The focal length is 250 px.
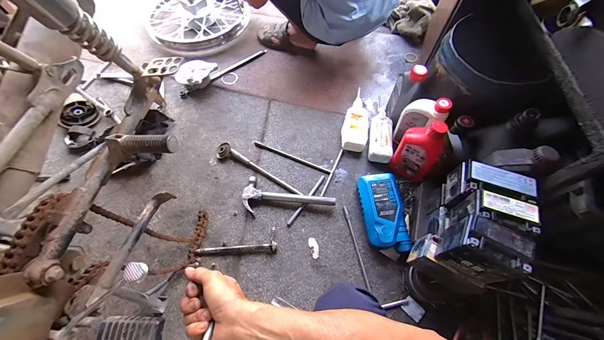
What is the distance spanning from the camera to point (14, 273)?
1.121 feet

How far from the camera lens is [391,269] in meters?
0.715

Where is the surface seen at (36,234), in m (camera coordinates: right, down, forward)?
(-0.394, 0.095, 0.378)

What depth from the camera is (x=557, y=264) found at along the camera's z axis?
27.00 inches

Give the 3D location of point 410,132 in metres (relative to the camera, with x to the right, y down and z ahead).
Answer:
(0.308, -0.107, 0.722)

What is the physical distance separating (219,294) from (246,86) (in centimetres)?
88.6

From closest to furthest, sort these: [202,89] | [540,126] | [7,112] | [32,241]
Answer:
[32,241] → [7,112] → [540,126] → [202,89]

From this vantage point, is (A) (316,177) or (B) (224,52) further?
(B) (224,52)

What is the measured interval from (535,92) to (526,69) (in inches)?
5.24

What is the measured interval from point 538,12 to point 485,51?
0.488 feet

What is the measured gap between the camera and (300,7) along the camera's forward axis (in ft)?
2.827

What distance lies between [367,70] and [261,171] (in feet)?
2.135

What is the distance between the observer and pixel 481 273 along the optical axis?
0.520 meters

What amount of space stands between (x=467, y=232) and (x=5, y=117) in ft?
3.048

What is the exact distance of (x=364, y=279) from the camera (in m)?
0.704

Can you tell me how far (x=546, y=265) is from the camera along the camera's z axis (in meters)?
0.698

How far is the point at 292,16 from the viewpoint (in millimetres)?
899

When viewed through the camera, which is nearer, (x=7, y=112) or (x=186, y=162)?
(x=7, y=112)

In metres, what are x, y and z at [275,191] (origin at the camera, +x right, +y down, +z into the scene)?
(-0.085, 0.071, 0.821)

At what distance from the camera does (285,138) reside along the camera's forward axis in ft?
2.992

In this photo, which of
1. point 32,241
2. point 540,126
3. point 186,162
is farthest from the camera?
point 186,162

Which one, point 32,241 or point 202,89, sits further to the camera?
point 202,89

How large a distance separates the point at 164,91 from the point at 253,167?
534 millimetres
